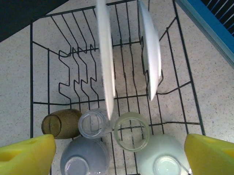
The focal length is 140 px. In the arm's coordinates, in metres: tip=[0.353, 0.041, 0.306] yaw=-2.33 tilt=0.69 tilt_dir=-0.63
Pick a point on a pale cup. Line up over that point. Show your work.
Pale cup: at (131, 132)
Going straight down, the gripper lands at: (131, 126)
Offset right in the picture: about -0.001 m
Offset up in the picture: about -0.013 m
Picture right, in the arm's axes = (cos(yaw), sin(yaw)) = (cos(-2.33), sin(-2.33)) = (-0.688, -0.725)
Picture up, in the arm's axes = (-sin(yaw), cos(yaw)) = (0.725, -0.688)
Move = offset right * picture right + offset up * picture up = -0.001 * (-0.688, -0.725) + (-0.013) * (0.725, -0.688) = (-0.009, 0.010) m
Target = tip + move = (0.353, 0.041) + (-0.009, 0.010) = (0.344, 0.051) m
Length of the move = sqrt((-0.009)^2 + 0.010^2) = 0.013 m
Lined up already (within 0.02 m)? 0.013 < 0.02, so yes
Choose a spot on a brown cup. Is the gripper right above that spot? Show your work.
Brown cup: at (60, 124)
Going straight down, the gripper lands at: (131, 126)
Offset right in the picture: about -0.141 m
Offset up in the picture: about 0.008 m
Picture right, in the arm's axes = (cos(yaw), sin(yaw)) = (cos(-2.33), sin(-2.33)) = (-0.688, -0.725)
Picture up, in the arm's axes = (-sin(yaw), cos(yaw)) = (0.725, -0.688)
Move = offset right * picture right + offset up * picture up = -0.141 * (-0.688, -0.725) + 0.008 * (0.725, -0.688) = (0.103, 0.097) m
Target = tip + move = (0.353, 0.041) + (0.103, 0.097) = (0.456, 0.138) m
Length of the move = sqrt(0.103^2 + 0.097^2) = 0.141 m
Lined up (within 0.02 m)? 0.141 >= 0.02, so no
